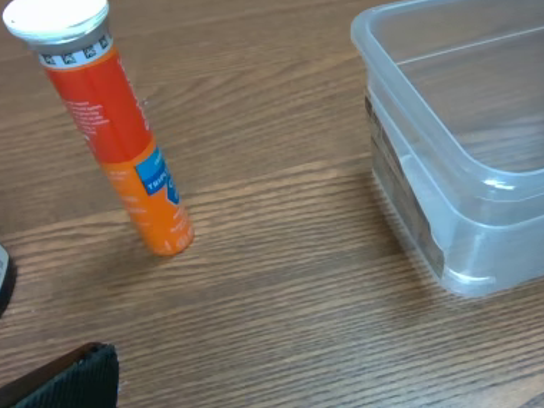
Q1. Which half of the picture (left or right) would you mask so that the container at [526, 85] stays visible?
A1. Left.

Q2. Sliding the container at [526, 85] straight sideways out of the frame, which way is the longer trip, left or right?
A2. Left.

